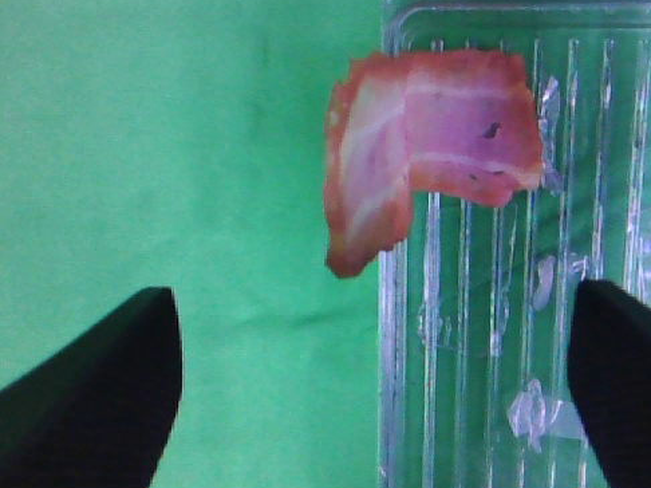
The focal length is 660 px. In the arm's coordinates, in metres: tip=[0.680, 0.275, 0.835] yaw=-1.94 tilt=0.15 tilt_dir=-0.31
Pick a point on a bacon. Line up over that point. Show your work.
Bacon: pixel (442, 122)
Spot straight below the gripper: (369, 185)
Error right in the picture ≈ 0.023 m
Error up in the picture ≈ 0.023 m
Picture right, in the arm's axes = (cos(yaw), sin(yaw)) = (cos(-1.94), sin(-1.94)) = (-0.361, -0.933)
Picture up, in the arm's axes = (-sin(yaw), cos(yaw)) = (0.933, -0.361)
Move = error right * picture right + error up * picture up = 0.023 * (-0.361, -0.933) + 0.023 * (0.933, -0.361) = (0.013, -0.030) m
New position = tip + move = (0.680, 0.275) + (0.013, -0.030) = (0.693, 0.245) m
Distance to move = sqrt(0.013^2 + (-0.030)^2) = 0.033 m
Already lined up (within 0.02 m)? 0.033 >= 0.02, so no
